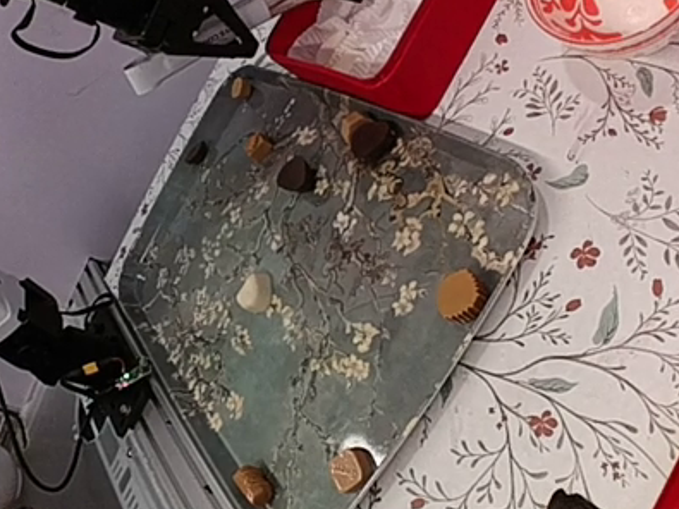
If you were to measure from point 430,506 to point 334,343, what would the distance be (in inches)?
5.39

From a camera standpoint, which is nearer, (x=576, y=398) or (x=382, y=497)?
(x=576, y=398)

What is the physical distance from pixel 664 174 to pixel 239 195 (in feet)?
1.267

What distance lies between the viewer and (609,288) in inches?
11.66

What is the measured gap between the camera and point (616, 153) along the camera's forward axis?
0.316m

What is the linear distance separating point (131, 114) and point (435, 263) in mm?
533

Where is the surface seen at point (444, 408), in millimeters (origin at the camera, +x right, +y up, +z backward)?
(64, -92, -342)

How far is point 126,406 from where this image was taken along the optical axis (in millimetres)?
570

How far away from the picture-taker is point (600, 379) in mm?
283

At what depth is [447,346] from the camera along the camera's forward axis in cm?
35.0

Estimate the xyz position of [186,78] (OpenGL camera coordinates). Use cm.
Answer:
(-20.8, 24.3, -76.3)

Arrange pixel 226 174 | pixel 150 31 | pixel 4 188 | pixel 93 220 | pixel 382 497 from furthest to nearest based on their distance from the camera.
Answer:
1. pixel 93 220
2. pixel 4 188
3. pixel 226 174
4. pixel 150 31
5. pixel 382 497

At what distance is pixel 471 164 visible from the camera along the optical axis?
15.02 inches

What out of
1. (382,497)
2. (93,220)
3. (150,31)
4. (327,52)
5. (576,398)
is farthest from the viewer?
(93,220)

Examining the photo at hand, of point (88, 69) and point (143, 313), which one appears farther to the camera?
point (88, 69)

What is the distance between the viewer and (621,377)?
0.275m

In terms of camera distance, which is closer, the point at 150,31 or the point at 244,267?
the point at 150,31

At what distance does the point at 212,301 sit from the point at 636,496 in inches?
15.56

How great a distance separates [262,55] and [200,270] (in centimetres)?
25.8

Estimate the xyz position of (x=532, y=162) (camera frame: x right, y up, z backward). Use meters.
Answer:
(0.122, 0.057, -0.355)

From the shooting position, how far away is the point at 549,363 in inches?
12.06

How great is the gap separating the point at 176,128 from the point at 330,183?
15.79 inches

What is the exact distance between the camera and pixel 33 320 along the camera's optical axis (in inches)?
20.77
